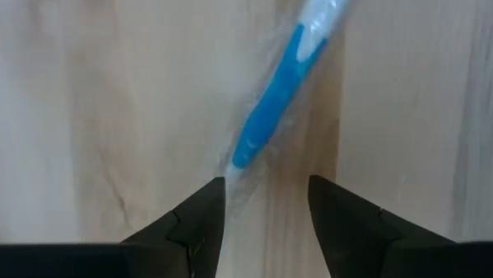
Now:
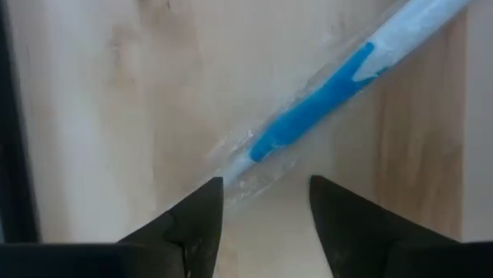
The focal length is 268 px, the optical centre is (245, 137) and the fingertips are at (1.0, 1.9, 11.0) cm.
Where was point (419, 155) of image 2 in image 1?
[307, 127]
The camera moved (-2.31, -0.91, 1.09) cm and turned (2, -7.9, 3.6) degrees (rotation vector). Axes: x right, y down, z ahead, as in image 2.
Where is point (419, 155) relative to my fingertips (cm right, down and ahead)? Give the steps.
Match in image 1: (307, 127)
Lens distortion: small
Corrected for the turn = (307, 127) rotated by (-2, 7.9, -3.6) degrees = (347, 131)
Parallax in x = 347 - 419 = -72 px
Pixels from centre = 347 - 245 = 102 px
Depth = (focal length * move right - pixels from centre * move ahead) / parallax = (268 * (-2.31) - 102 * 1.09) / (-72) = (-619.08 - 111.18) / (-72) = -730.26 / (-72) = 10.1 cm
Right of the camera = (x - centre x) * depth / focal length = (419 - 245) * 10.1 / 268 = 6.6 cm
Down from the camera = (y - centre y) * depth / focal length = (155 - 137) * 10.1 / 268 = 0.7 cm
From the fingertips = (right, down, depth) - fingertips = (6.6, 0.7, 10.1) - (1.0, 1.9, 11.0) = (5.6, -1.2, -0.9) cm
Between the fingers? no
